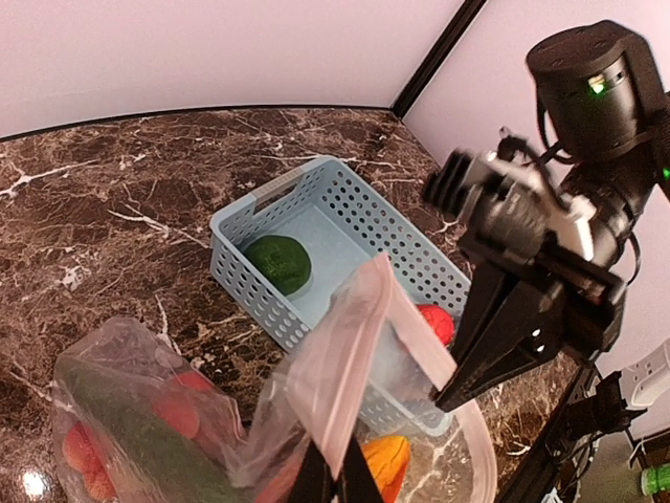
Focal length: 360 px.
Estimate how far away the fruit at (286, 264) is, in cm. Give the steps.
Actual size ≈ 6.7 cm
Edges: (260, 238), (305, 283)
Size in pixels = sqrt((305 - 260)^2 + (283 - 238)^2) = 64 px
Depth = focal length * actual size / size in pixels = 360 * 6.7 / 64 = 37.7 cm
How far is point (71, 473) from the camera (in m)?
0.200
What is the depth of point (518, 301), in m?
0.152
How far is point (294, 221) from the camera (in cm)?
47.2
